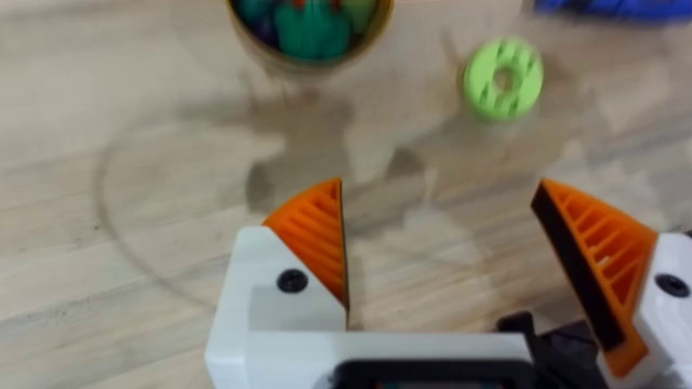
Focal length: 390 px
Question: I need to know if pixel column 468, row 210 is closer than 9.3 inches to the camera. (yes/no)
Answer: No

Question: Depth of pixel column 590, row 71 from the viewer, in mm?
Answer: Estimated at 483 millimetres.

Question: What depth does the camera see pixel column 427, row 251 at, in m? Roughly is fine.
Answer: It's about 0.45 metres away.

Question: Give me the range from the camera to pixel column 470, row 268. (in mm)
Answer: It's roughly 462 millimetres from the lens.

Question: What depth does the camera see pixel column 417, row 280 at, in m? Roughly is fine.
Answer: 0.45 metres from the camera.

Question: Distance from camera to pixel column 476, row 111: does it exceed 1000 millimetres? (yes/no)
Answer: No

